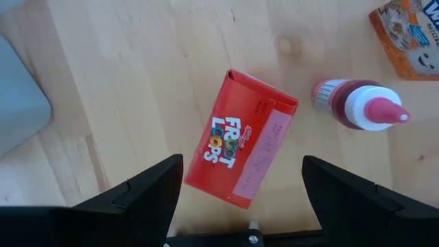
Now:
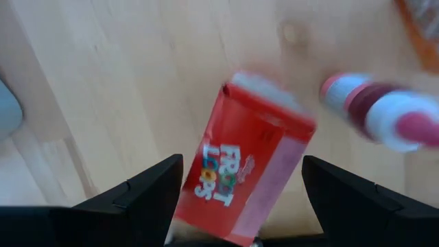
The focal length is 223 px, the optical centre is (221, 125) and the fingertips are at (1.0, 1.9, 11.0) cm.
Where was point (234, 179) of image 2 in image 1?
[236, 144]
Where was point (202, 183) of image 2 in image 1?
[210, 149]
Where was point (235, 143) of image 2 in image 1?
[236, 115]
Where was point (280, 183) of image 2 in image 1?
[271, 149]
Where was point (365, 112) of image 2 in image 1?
[344, 102]
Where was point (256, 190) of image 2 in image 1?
[252, 154]
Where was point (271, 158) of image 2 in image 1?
[264, 127]
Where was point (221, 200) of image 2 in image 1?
[226, 163]
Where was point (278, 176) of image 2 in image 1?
[269, 143]
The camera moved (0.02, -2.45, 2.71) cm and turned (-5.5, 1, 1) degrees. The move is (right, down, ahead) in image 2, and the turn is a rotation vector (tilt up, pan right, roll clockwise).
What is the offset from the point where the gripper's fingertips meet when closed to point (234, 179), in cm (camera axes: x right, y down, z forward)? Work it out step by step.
Same point in image 1: (236, 144)
Lens distortion: small
With the camera's turn undone = (236, 144) rotated by (5.5, -1, -1) degrees = (232, 122)
Disparity in y = 122 - 179 = -57 px
Pixels from centre = 122 - 125 = -3 px
Depth = (focal length × move down - pixels from centre × move ahead) / disparity = (223 × (-2.45) - (-3) × 2.71) / (-57) = (-546.35 - (-8.13)) / (-57) = -538.22 / (-57) = 9.4 cm
Right of the camera = (x - centre x) × depth / focal length = (234 - 221) × 9.4 / 223 = 0.5 cm
Down from the camera = (y - centre y) × depth / focal length = (179 - 125) × 9.4 / 223 = 2.3 cm
Offset = (right, down, depth) - fingertips = (0.5, 2.3, 9.4) - (1.0, 1.9, 11.0) = (-0.5, 0.4, -1.6) cm
Is that point where the fingertips would close? yes
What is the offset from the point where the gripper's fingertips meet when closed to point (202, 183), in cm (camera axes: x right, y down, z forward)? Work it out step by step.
Same point in image 1: (210, 149)
Lens distortion: small
With the camera's turn undone = (210, 149) rotated by (5.5, -1, -1) degrees = (206, 128)
Disparity in y = 128 - 183 = -55 px
Pixels from centre = 128 - 125 = 3 px
Depth = (focal length × move down - pixels from centre × move ahead) / disparity = (223 × (-2.45) - 3 × 2.71) / (-55) = (-546.35 - 8.13) / (-55) = -554.48 / (-55) = 10.1 cm
Right of the camera = (x - centre x) × depth / focal length = (202 - 221) × 10.1 / 223 = -0.9 cm
Down from the camera = (y - centre y) × depth / focal length = (183 - 125) × 10.1 / 223 = 2.6 cm
Offset = (right, down, depth) - fingertips = (-0.9, 2.6, 10.1) - (1.0, 1.9, 11.0) = (-1.9, 0.7, -0.9) cm
Is that point where the fingertips would close? yes
